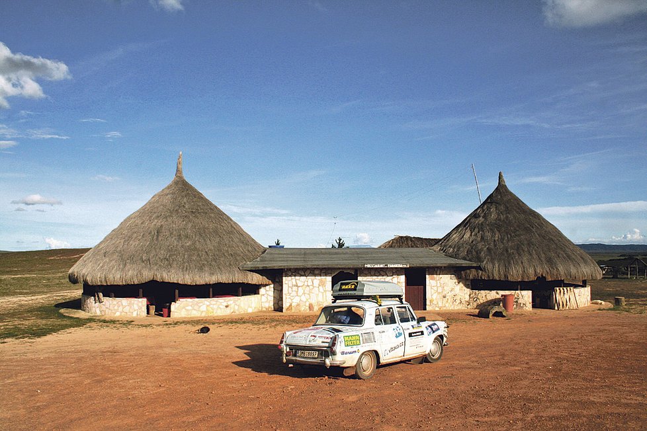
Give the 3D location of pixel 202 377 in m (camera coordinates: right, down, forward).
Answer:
(-3.04, 4.09, 12.17)

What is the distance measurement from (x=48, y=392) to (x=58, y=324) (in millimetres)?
13071

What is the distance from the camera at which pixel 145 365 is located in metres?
13.8

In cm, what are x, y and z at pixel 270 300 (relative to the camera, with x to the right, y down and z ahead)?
(-308, 498, 2831)

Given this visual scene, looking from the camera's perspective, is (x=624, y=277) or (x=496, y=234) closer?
(x=496, y=234)

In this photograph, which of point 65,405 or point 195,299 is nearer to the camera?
point 65,405

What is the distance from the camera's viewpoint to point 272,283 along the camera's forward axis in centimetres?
2834

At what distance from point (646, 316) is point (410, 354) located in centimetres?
1713

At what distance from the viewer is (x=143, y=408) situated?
31.5 feet

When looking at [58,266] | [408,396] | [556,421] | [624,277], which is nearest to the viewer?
[556,421]

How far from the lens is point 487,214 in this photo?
31.7 m

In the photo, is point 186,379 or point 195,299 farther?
point 195,299

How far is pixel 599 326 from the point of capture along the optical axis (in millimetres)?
20469

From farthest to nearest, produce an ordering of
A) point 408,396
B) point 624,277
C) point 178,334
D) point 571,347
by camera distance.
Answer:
point 624,277 → point 178,334 → point 571,347 → point 408,396

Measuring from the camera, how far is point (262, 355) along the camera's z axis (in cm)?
1505

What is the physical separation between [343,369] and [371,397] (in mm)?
1902

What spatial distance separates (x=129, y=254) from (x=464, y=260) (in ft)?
62.1

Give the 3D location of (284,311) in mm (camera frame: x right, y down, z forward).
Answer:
(-2163, 5380, 27016)

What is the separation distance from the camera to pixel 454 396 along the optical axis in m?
9.98

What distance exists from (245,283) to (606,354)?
1858cm

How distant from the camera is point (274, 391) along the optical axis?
10.7 metres

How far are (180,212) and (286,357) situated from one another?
19.5m

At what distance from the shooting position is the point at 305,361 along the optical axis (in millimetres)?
11203
